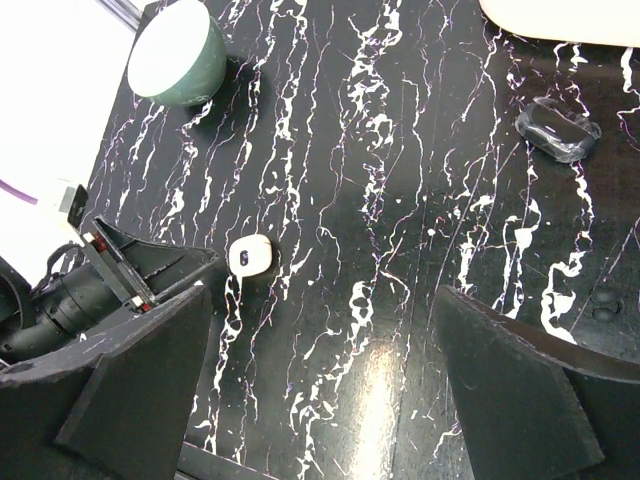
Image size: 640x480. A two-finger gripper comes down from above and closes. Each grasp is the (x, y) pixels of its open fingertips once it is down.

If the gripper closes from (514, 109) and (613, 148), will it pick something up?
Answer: Yes

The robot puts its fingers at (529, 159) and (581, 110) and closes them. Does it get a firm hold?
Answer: Yes

